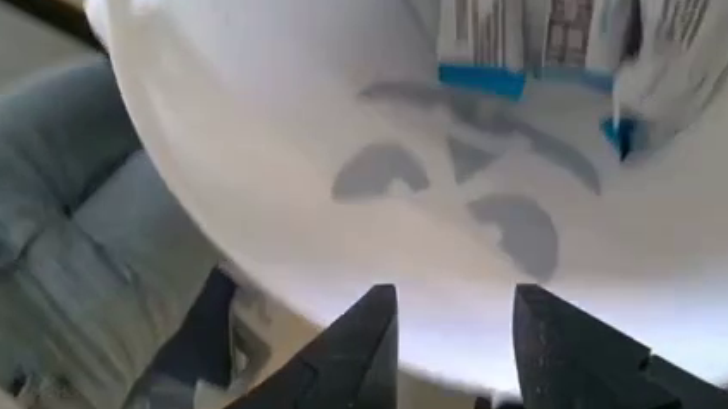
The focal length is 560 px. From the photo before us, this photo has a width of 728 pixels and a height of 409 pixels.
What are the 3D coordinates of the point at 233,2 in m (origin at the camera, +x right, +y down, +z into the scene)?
(-0.030, -0.047, 0.133)

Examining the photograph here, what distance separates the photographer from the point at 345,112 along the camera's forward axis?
17.9cm

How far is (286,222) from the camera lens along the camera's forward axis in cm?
15.9

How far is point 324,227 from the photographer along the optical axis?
0.167m

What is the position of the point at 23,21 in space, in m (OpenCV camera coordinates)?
(-0.173, -0.093, 0.298)

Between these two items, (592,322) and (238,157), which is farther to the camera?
(238,157)

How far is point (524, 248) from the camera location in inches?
6.95

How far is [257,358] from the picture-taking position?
4.185ft

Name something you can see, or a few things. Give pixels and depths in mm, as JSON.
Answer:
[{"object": "white bowl", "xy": [245, 107], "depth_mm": 146}]

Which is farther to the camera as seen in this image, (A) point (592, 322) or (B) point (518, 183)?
(B) point (518, 183)

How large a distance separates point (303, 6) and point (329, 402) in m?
0.124

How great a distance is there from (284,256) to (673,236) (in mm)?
107

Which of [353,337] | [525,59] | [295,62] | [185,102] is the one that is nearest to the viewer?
[353,337]

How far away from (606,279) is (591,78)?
0.222ft

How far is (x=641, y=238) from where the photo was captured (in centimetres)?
15.5

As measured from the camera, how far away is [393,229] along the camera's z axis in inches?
7.06

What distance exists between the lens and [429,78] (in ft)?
0.639

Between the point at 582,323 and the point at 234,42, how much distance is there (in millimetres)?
103
